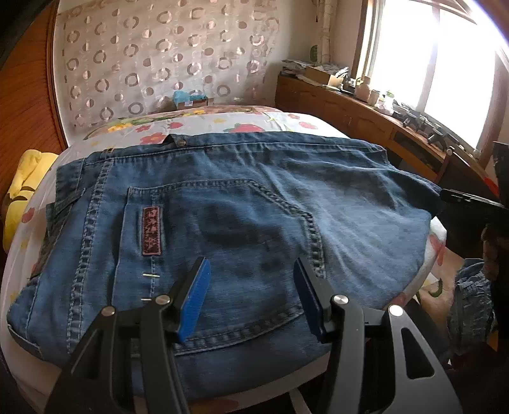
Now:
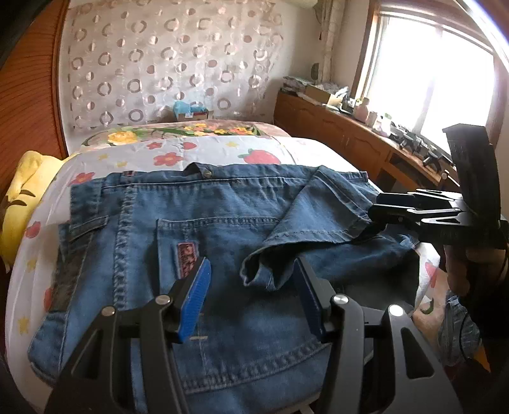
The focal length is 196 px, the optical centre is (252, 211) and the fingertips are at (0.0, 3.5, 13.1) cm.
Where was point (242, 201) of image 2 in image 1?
[215, 166]
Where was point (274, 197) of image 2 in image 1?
[252, 163]
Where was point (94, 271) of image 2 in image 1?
[67, 236]
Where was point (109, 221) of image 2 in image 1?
[85, 192]
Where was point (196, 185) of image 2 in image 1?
[170, 154]
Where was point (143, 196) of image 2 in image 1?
[118, 168]
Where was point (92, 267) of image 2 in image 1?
[65, 232]
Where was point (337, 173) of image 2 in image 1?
[329, 139]
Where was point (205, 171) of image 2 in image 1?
[179, 140]
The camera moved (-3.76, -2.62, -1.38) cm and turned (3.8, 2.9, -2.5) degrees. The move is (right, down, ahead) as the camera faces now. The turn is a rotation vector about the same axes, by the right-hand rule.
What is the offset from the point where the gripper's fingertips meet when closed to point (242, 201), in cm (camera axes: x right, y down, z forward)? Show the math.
In image 1: (215, 166)
Lens distortion: small
Without the rotation = (215, 166) rotated by (-3.8, -2.9, 2.5) degrees = (207, 177)
Disparity in x = 207 − 242 = -35 px
Pixels from centre = 207 − 252 = -45 px
Depth = (focal length × move right − pixels from centre × move ahead) / disparity = (196 × (-3.76) − (-45) × (-1.38)) / (-35) = (-736.96 − 62.1) / (-35) = -799.06 / (-35) = 22.8 cm
Right of the camera = (x − centre x) × depth / focal length = (242 − 252) × 22.8 / 196 = -1.2 cm
Down from the camera = (y − centre y) × depth / focal length = (201 − 211) × 22.8 / 196 = -1.2 cm
From the fingertips = (right, down, depth) − fingertips = (-1.2, -1.2, 22.8) − (0.0, 3.5, 13.1) = (-1.2, -4.7, 9.7) cm
Between the fingers? no
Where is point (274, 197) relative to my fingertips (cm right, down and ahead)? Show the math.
In image 1: (252, 163)
Lens distortion: small
Without the rotation = (252, 163) rotated by (-3.8, -2.9, 2.5) degrees = (244, 176)
Disparity in x = 244 − 274 = -30 px
Pixels from centre = 244 − 252 = -8 px
Depth = (focal length × move right − pixels from centre × move ahead) / disparity = (196 × (-3.76) − (-8) × (-1.38)) / (-30) = (-736.96 − 11.04) / (-30) = -748 / (-30) = 24.9 cm
Right of the camera = (x − centre x) × depth / focal length = (274 − 252) × 24.9 / 196 = 2.8 cm
Down from the camera = (y − centre y) × depth / focal length = (197 − 211) × 24.9 / 196 = -1.8 cm
From the fingertips = (right, down, depth) − fingertips = (2.8, -1.8, 24.9) − (0.0, 3.5, 13.1) = (2.8, -5.3, 11.8) cm
Between the fingers? no
